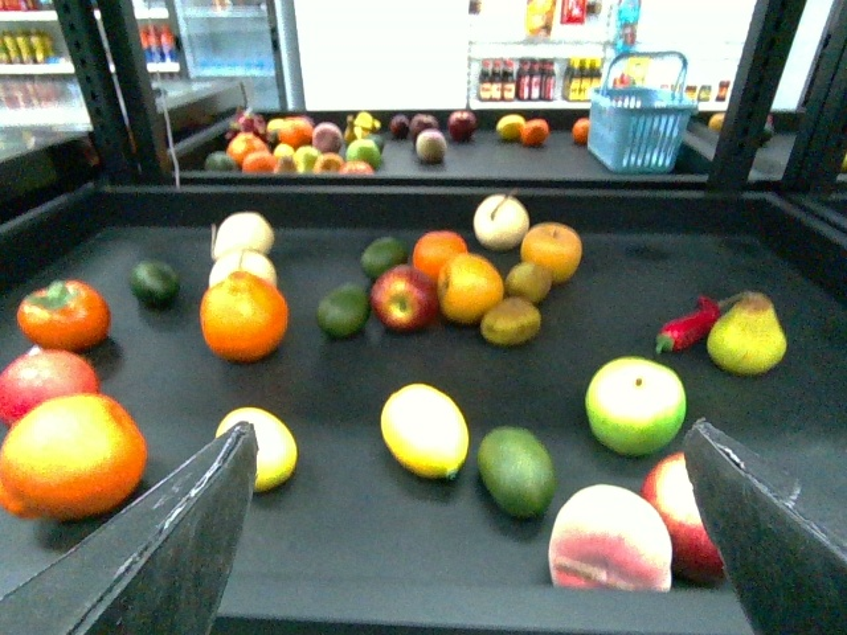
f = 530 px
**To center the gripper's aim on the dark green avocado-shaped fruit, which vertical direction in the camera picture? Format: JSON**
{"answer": "down"}

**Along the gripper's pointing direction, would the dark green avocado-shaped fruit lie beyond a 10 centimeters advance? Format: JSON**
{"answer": true}

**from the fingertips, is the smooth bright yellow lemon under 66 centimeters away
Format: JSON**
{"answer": true}

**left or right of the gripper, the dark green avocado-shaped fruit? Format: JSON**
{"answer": "right"}

